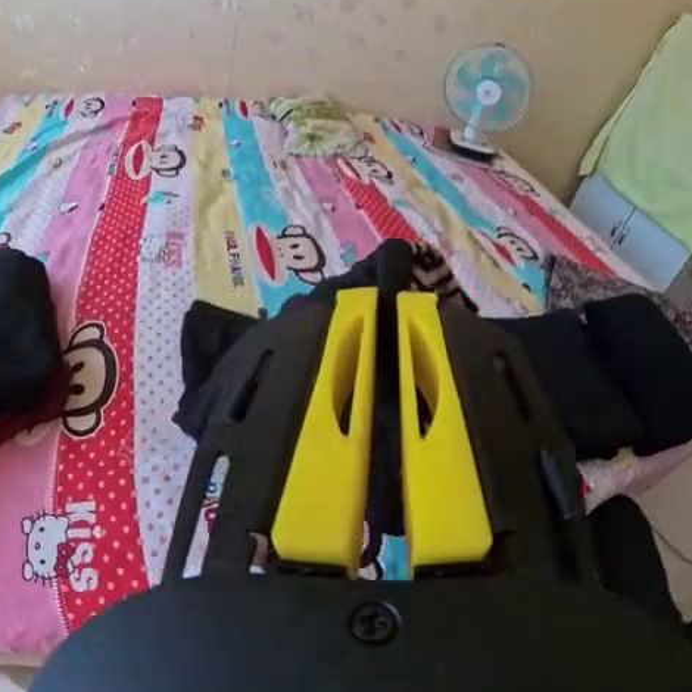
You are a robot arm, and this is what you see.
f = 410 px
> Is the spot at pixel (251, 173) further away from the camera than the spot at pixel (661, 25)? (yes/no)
No.
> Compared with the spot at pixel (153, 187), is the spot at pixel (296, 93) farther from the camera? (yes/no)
Yes.
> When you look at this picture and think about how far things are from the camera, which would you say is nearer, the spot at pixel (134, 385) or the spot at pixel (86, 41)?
The spot at pixel (134, 385).
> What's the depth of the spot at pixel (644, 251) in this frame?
Around 6.7ft.
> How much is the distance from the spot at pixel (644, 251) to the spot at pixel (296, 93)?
Around 7.1ft.
